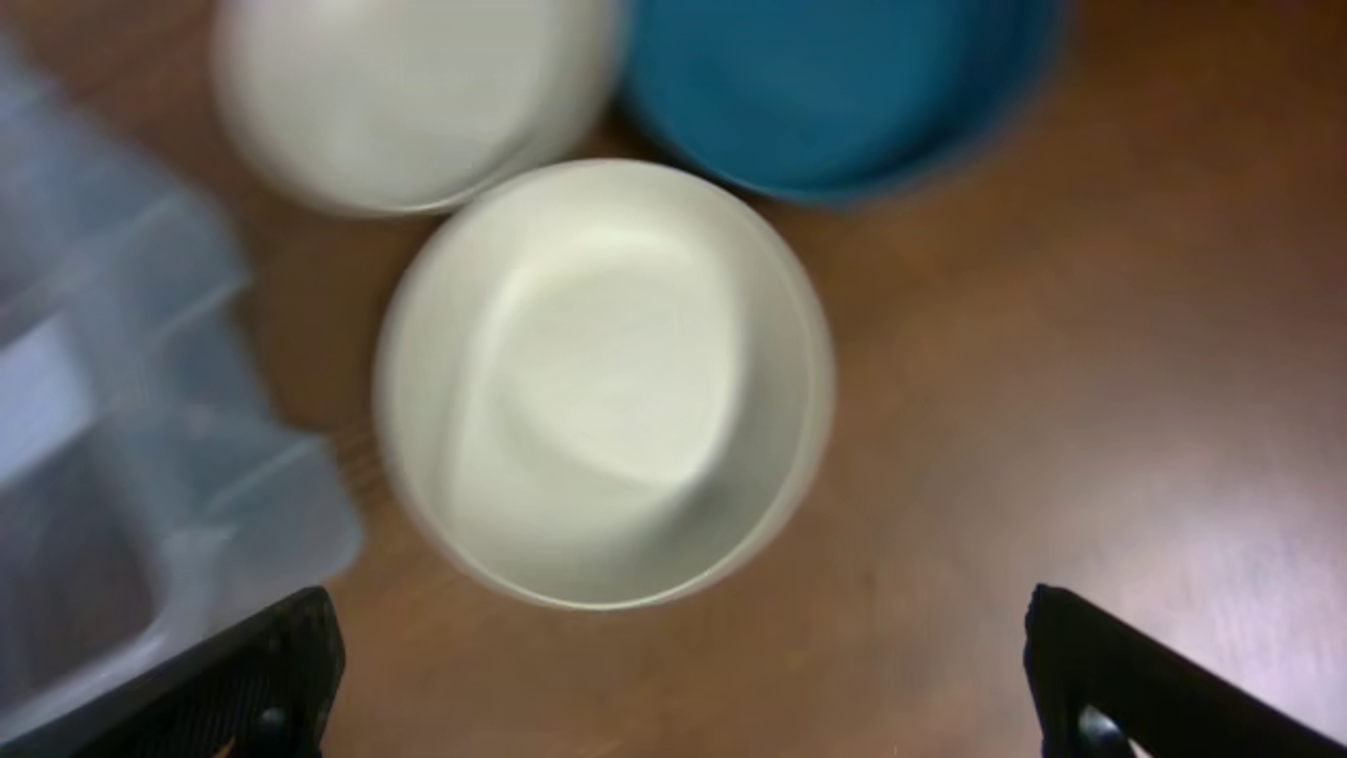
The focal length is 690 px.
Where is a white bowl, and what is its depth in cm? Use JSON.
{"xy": [605, 377], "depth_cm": 35.8}
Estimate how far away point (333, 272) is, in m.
0.389
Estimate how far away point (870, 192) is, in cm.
34.8
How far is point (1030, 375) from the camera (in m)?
0.328
